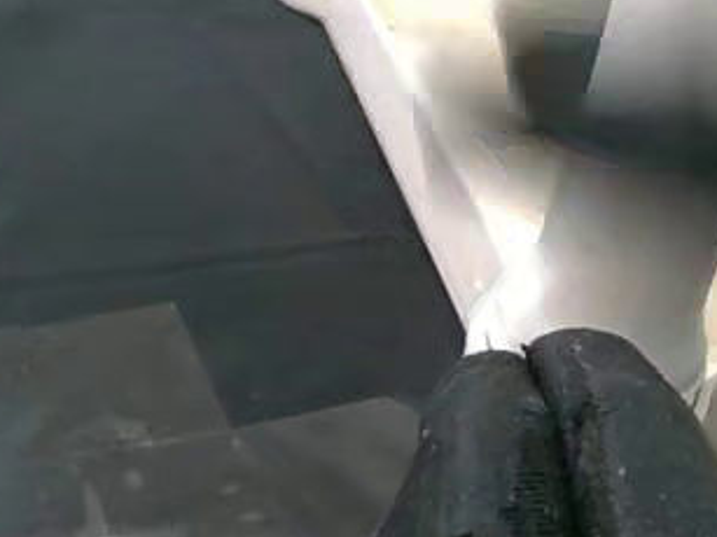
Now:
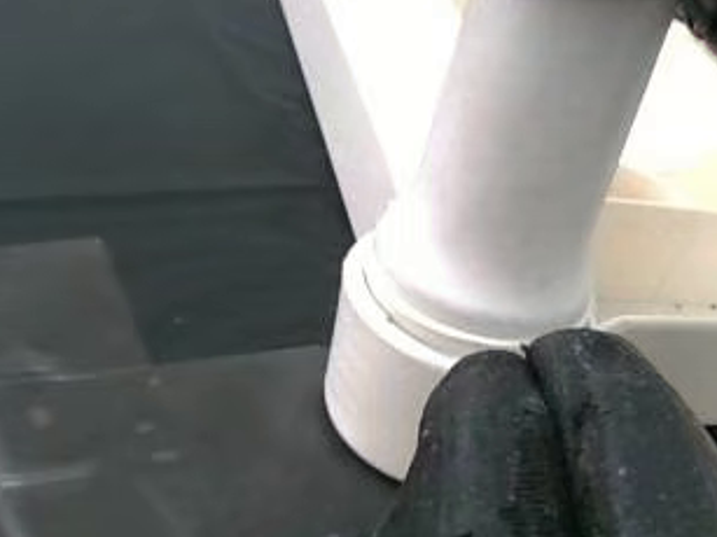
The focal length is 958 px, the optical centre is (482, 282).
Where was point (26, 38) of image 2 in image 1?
[92, 108]
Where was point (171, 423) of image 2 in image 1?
[256, 483]
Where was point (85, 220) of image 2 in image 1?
[160, 286]
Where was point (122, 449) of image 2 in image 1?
[213, 510]
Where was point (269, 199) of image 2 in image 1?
[332, 256]
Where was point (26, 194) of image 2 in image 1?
[104, 263]
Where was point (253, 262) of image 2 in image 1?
[321, 319]
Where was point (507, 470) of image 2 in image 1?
on the gripper
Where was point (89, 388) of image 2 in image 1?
[178, 451]
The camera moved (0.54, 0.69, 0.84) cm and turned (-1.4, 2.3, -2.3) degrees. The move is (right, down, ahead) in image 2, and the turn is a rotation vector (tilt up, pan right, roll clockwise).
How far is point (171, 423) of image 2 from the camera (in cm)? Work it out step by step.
Same point in image 1: (256, 483)
Lens distortion: small
Without the rotation = (256, 483) rotated by (1.4, -2.3, 2.3) degrees = (209, 451)
Disparity in x = 209 - 171 = 38 px
Pixels from centre = 209 - 482 = -273 px
Depth = (focal length × move right - pixels from centre × move ahead) / disparity = (958 × 0.54 - (-273) × 0.84) / 38 = (517.32 - (-229.32)) / 38 = 746.64 / 38 = 19.6 cm
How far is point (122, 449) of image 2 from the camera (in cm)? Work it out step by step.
Same point in image 1: (213, 510)
Lens distortion: small
Without the rotation = (213, 510) rotated by (1.4, -2.3, 2.3) degrees = (164, 476)
Disparity in x = 164 - 122 = 42 px
Pixels from centre = 164 - 482 = -318 px
Depth = (focal length × move right - pixels from centre × move ahead) / disparity = (958 × 0.54 - (-318) × 0.84) / 42 = (517.32 - (-267.12)) / 42 = 784.44 / 42 = 18.7 cm
